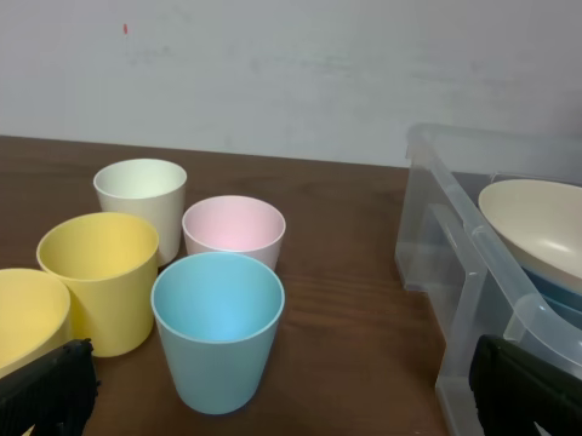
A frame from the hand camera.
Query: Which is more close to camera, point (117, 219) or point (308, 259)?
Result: point (117, 219)
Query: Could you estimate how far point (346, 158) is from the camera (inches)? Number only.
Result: 24.2
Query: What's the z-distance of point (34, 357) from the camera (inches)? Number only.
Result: 7.2
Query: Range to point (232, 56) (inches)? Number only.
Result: 21.1
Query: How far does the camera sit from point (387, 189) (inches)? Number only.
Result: 22.0
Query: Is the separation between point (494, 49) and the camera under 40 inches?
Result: Yes
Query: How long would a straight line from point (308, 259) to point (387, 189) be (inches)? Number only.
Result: 8.3
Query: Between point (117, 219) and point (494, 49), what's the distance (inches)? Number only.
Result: 20.7
